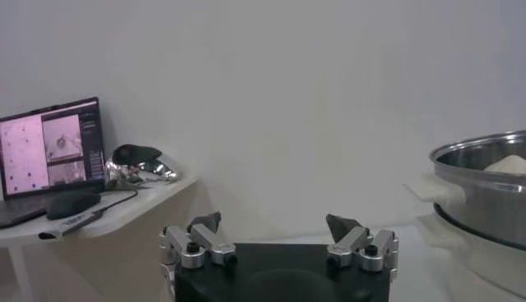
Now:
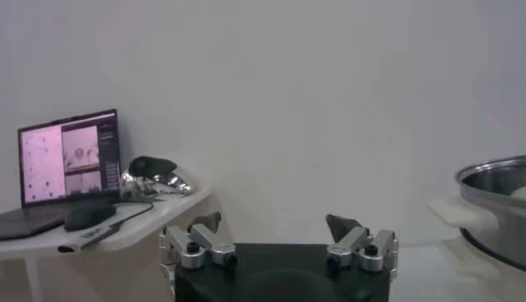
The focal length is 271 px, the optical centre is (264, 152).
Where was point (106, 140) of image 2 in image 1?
[88, 129]
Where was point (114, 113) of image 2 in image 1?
[96, 101]
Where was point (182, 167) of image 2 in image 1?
[166, 154]
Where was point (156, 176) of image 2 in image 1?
[141, 164]
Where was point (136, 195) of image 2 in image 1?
[121, 184]
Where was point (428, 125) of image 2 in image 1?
[409, 108]
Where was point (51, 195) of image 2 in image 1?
[34, 186]
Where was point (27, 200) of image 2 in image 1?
[9, 192]
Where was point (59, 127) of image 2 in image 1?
[39, 117]
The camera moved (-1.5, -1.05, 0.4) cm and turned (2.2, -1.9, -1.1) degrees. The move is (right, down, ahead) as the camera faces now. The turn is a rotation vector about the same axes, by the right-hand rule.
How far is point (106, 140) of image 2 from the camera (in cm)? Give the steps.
In image 1: (88, 129)
Lens distortion: small
Corrected for the turn = (88, 129) rotated by (-2.2, 1.9, 1.1) degrees = (101, 137)
Shift in x = 101 − 106 = -5 px, too small to triangulate
Depth by eye ≈ 77.5 cm
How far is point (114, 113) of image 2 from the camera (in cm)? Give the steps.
In image 1: (96, 101)
Lens distortion: small
Corrected for the turn = (96, 101) rotated by (-2.2, 1.9, 1.1) degrees = (110, 110)
Shift in x = 110 − 114 = -4 px, too small to triangulate
Depth by eye ≈ 77.3 cm
